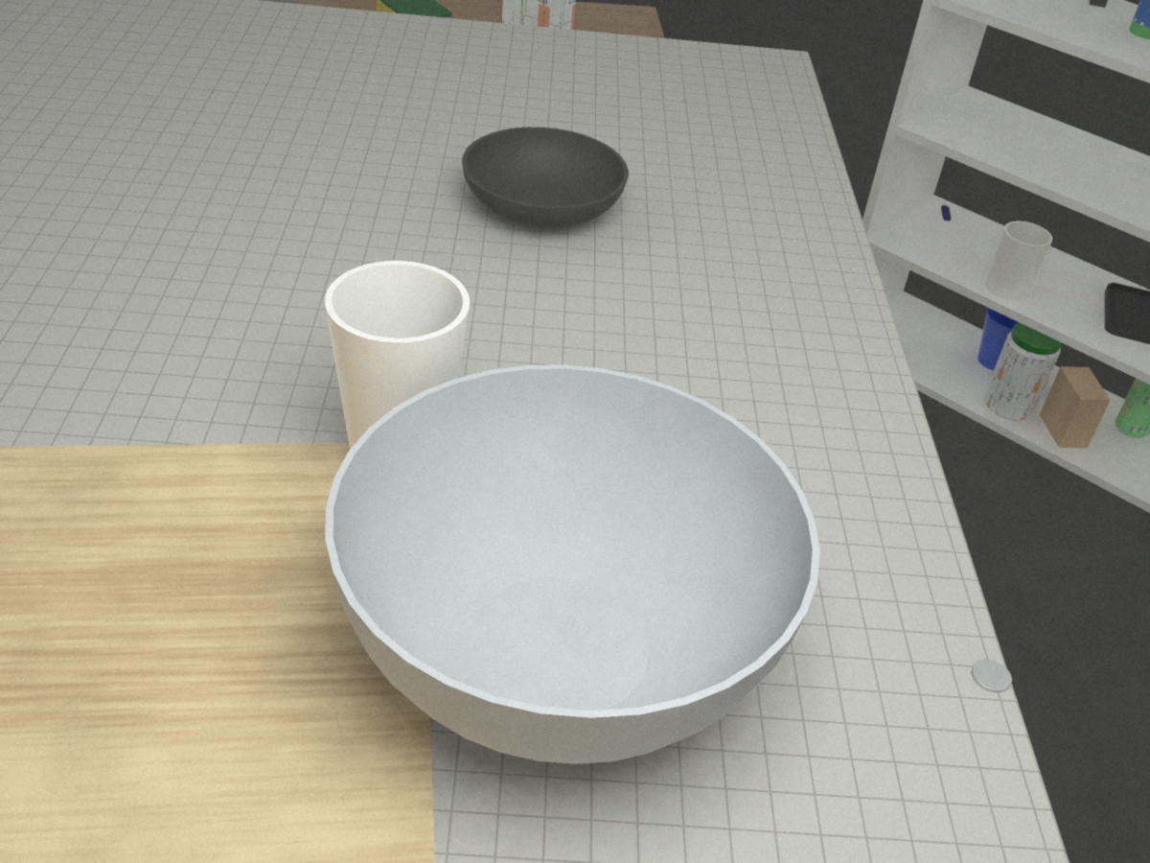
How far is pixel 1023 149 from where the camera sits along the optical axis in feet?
5.822

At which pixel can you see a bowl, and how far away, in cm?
[544, 175], 86.9 cm

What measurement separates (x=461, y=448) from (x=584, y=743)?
0.595 ft

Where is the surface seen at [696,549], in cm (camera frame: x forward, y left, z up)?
(56.7, -5.7, -5.5)

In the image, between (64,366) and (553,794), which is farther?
(64,366)

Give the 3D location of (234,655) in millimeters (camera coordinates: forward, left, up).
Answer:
(530, 149, -98)

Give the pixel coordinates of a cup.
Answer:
(393, 314)

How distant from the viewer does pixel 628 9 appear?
1.769 meters

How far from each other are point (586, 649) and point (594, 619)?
1.8cm

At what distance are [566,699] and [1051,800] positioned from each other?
1.083 meters

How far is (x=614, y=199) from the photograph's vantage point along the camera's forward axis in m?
0.809

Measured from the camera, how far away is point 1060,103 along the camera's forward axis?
2.920 metres

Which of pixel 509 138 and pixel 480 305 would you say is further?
pixel 509 138

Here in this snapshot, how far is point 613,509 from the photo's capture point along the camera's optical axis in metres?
0.587

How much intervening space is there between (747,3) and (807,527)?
3.000 meters

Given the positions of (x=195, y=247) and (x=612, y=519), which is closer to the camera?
(x=612, y=519)

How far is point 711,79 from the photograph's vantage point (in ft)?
3.407

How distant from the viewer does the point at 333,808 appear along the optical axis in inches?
18.81

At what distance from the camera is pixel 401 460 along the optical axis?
0.545 metres
